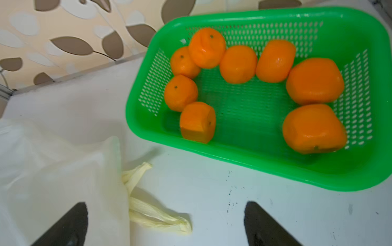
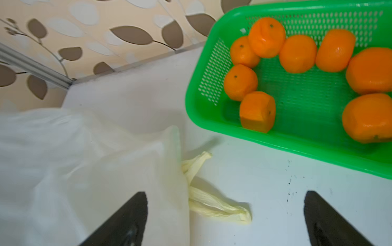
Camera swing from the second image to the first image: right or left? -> right
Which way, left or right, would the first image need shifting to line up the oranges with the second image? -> right
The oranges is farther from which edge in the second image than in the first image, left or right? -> left
